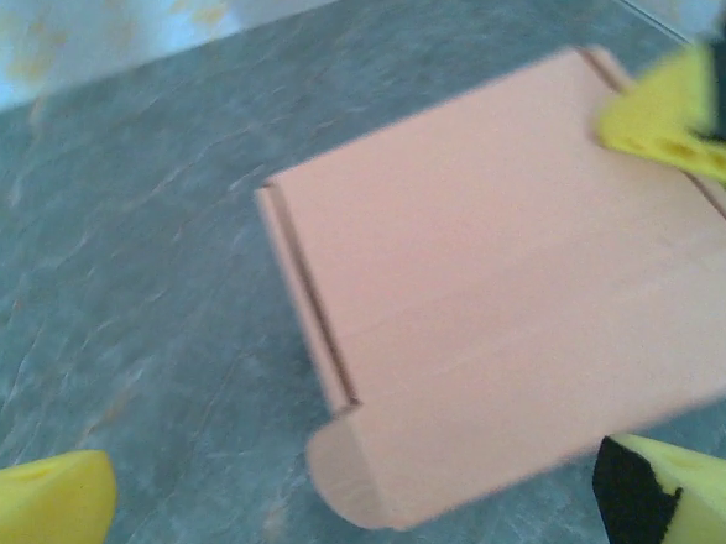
how far away is pixel 241,6 from the camera in this shot
No need to be exact.
16 inches
Need to know the nearer one: pixel 456,344 or pixel 152,399.
Pixel 456,344
the depth at pixel 711,284? No need to be exact.
6 inches
Say how far pixel 153,282 is from pixel 619,229. No need to be exact.
10 inches
Check which of pixel 153,282 and pixel 402,315 is farther from the camera.
Pixel 153,282
Pixel 619,229 — depth? No need to be exact.
7 inches
What is the true 3D distance from pixel 402,315 to pixel 152,399? No need to be exact.
6 inches
Roughly how far is pixel 711,284 from pixel 456,344 in the actual scene? No need to be exact.
3 inches
